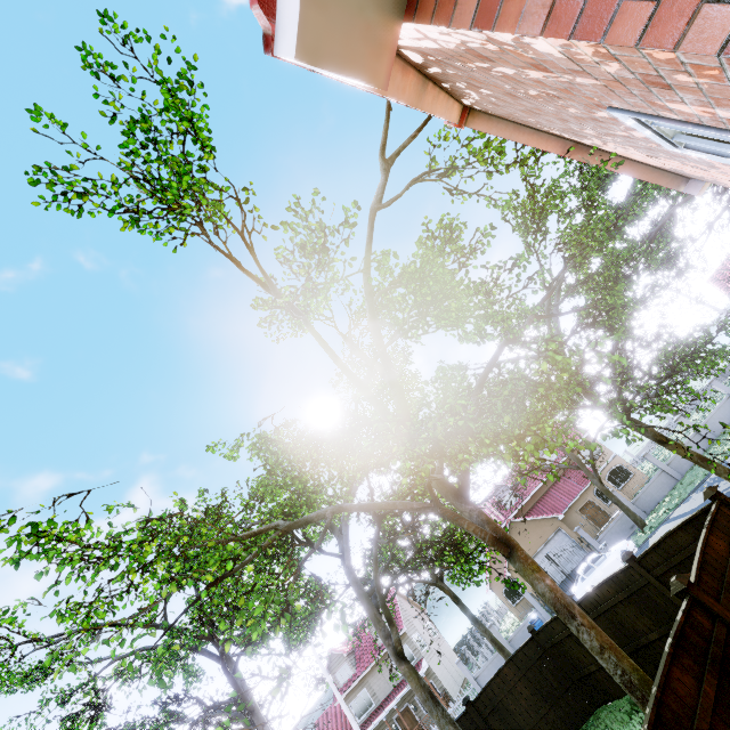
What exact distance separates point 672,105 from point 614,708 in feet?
51.5

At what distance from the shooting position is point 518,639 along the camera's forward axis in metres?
25.1

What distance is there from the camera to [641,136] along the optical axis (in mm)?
3648

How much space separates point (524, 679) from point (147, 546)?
12998 millimetres

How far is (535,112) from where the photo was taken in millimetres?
4328

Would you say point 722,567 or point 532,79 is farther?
point 722,567

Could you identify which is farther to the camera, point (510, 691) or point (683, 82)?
point (510, 691)

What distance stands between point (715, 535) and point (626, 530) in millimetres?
23123

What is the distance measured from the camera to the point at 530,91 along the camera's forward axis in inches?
116

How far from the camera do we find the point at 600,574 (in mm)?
20844

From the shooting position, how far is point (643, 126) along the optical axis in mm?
2881

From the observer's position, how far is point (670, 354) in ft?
45.2

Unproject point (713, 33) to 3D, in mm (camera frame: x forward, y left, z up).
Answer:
(1145, -1093, 1039)

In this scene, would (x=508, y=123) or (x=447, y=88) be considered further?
(x=508, y=123)

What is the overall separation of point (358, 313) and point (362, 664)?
33.5 meters

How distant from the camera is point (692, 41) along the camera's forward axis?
118cm

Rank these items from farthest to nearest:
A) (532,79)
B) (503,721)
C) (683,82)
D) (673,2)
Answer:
1. (503,721)
2. (532,79)
3. (683,82)
4. (673,2)

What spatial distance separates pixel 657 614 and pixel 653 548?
1918 millimetres

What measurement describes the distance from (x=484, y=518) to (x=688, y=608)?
3647 mm

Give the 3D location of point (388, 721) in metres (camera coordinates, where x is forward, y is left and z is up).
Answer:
(29.39, -1.88, -28.70)

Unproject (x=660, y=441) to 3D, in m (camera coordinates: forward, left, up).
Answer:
(15.09, -12.23, -3.18)

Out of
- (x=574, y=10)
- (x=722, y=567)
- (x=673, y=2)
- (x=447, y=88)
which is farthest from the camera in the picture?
(x=722, y=567)

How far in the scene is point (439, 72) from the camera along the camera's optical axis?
3.37 m
